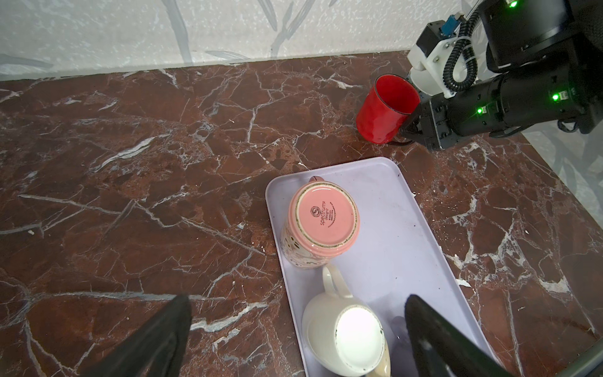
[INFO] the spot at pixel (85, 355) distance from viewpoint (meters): 0.250
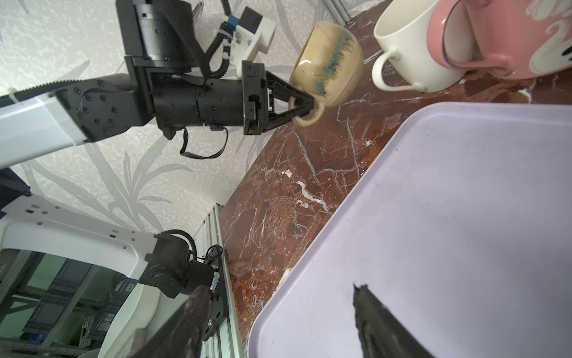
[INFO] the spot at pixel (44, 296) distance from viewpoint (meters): 1.684
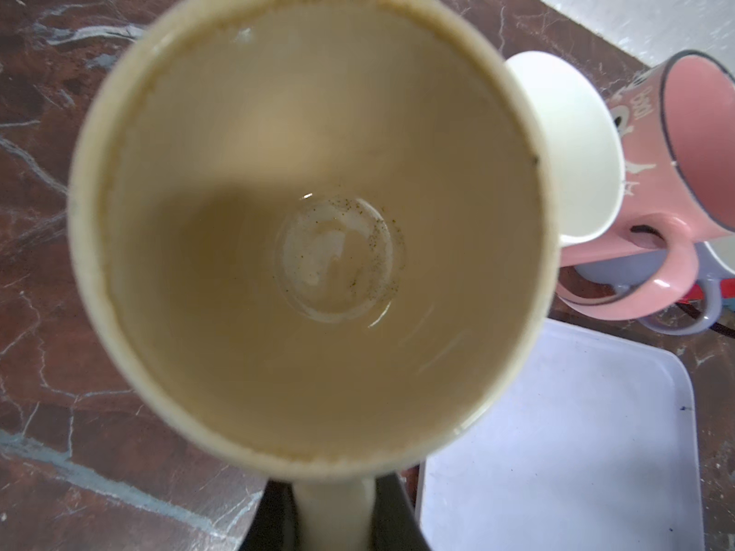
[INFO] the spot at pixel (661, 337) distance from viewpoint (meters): 0.320
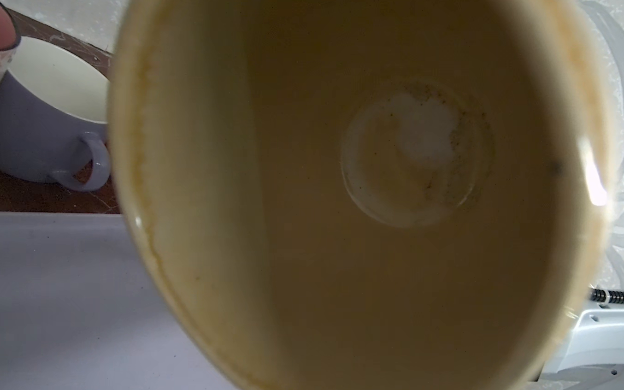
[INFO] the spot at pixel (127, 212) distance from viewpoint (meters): 0.065
